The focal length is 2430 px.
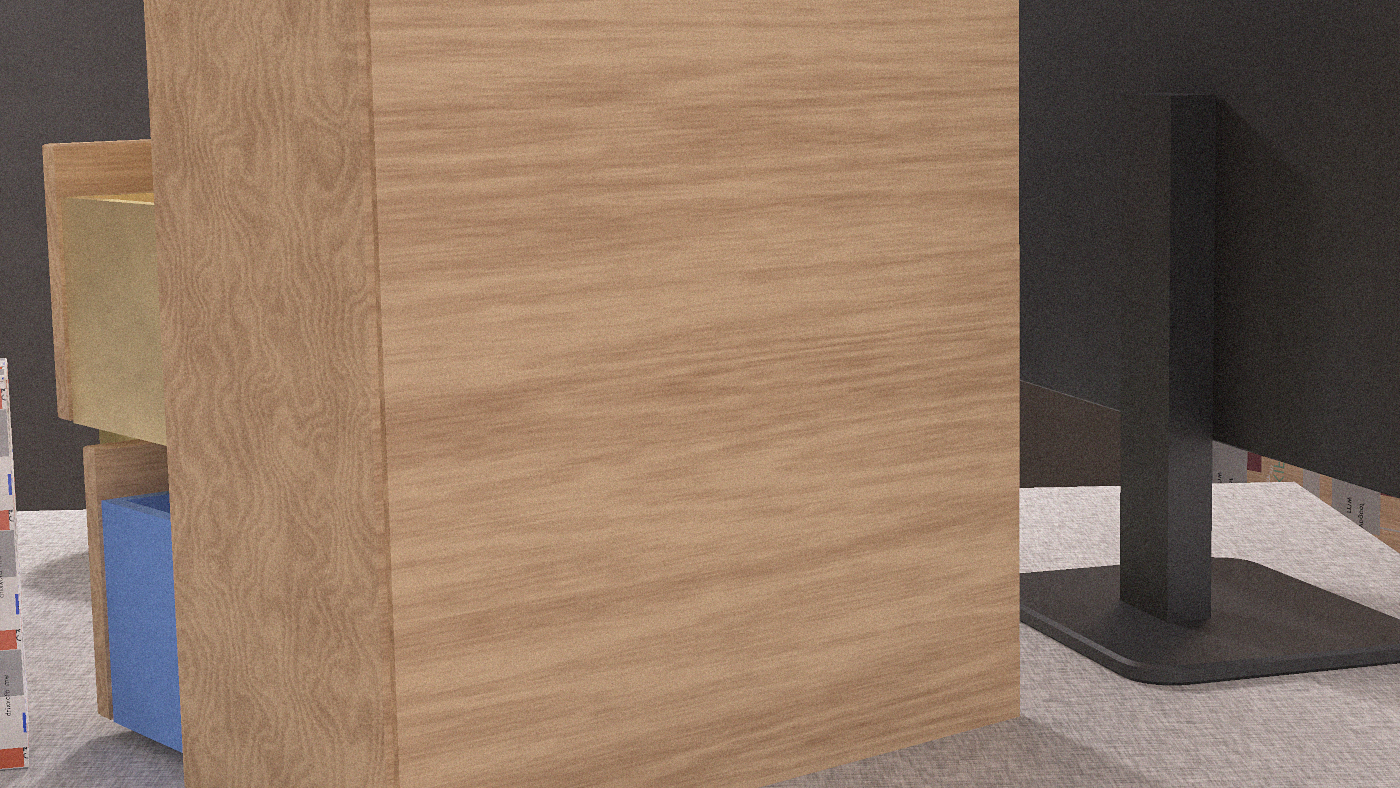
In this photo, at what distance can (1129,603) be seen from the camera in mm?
1296

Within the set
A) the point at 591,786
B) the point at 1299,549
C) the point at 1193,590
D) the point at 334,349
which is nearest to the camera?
the point at 334,349

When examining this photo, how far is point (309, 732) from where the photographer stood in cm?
95.1

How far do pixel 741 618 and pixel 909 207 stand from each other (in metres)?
0.19

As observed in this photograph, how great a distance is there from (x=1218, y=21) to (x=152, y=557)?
0.58 metres

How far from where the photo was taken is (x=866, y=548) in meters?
1.05

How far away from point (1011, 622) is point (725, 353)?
0.716 feet

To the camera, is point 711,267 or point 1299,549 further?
point 1299,549

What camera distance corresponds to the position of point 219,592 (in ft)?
3.27

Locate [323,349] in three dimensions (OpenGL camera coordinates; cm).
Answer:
(-14.1, 1.7, -91.1)

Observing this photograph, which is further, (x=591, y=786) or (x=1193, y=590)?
(x=1193, y=590)

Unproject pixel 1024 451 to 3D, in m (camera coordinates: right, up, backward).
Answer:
(0.623, -0.110, -4.668)

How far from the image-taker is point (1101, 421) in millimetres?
4766

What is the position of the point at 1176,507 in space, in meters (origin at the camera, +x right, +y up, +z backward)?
(0.244, -0.058, -1.248)

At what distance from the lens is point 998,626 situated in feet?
3.64

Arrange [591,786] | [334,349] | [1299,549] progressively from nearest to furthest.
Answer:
[334,349], [591,786], [1299,549]

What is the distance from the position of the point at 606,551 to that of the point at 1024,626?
0.40 m

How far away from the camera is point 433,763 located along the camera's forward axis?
91.7 centimetres

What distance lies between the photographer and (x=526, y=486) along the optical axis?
3.059 ft

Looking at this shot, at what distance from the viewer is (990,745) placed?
107.8cm

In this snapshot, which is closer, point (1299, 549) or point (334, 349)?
point (334, 349)

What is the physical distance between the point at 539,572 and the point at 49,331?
2.83 m

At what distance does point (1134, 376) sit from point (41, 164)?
262.1 centimetres
